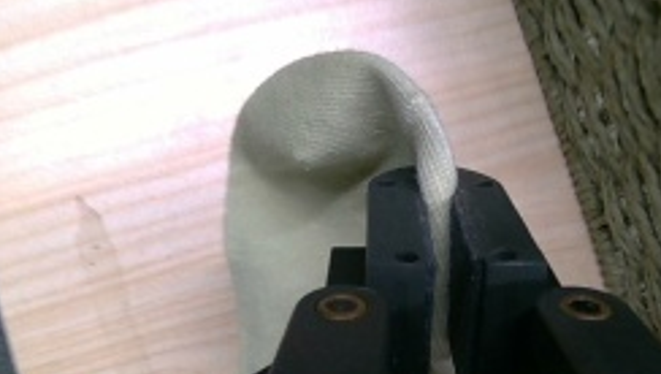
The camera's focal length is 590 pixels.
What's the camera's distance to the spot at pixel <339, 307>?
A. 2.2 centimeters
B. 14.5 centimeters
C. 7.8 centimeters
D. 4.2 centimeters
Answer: C
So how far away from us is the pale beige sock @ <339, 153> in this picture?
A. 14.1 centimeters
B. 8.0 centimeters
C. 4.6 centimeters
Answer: A
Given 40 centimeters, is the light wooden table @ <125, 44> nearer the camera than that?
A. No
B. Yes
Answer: B
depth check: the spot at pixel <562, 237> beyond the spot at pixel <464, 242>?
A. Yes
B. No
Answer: A
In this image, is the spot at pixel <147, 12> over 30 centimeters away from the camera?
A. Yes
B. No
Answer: B
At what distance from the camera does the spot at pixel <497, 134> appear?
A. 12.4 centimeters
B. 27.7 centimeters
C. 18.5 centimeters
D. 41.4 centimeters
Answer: C
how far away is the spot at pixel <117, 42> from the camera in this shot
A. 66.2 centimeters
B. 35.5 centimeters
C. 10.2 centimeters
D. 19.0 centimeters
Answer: D
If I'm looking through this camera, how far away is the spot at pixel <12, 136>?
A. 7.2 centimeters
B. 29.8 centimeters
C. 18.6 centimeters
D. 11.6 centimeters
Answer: C
